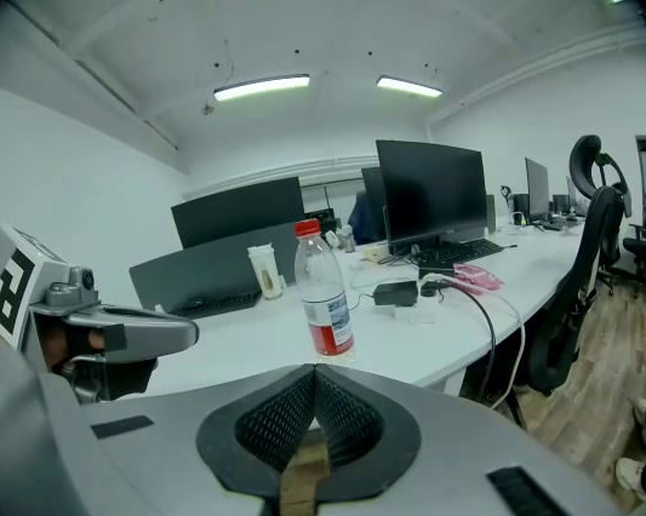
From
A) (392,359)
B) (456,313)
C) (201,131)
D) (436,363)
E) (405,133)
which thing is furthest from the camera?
(405,133)

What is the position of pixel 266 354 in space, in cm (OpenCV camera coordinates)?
(-11.5, 19.3, 33.1)

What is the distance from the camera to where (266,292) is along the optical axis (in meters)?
0.620

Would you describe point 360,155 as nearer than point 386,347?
No

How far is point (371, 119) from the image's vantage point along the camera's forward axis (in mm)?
3153

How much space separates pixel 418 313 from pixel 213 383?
0.417m

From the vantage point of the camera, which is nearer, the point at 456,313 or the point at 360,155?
the point at 456,313

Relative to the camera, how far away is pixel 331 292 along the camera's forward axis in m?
0.229

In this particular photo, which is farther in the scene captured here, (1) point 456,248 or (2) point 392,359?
(1) point 456,248

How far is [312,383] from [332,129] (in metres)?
3.914

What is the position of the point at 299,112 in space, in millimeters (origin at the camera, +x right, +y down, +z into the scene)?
(-411, -2712, 2934)

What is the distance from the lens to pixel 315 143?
3110 millimetres

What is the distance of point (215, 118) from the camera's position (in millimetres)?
2675

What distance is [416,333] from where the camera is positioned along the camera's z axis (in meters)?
0.305

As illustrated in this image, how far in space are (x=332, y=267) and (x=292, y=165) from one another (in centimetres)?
334.1

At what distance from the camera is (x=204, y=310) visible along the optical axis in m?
0.593

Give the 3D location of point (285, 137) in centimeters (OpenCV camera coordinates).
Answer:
(-66.6, -219.4, 300.4)

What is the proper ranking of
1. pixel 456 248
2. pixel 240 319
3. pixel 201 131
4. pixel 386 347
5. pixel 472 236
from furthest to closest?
pixel 201 131
pixel 472 236
pixel 456 248
pixel 240 319
pixel 386 347

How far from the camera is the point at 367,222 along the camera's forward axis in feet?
4.757

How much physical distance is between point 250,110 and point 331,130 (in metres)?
1.528

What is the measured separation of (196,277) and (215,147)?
3375 mm

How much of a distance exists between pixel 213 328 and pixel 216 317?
0.083 metres

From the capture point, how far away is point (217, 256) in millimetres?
663
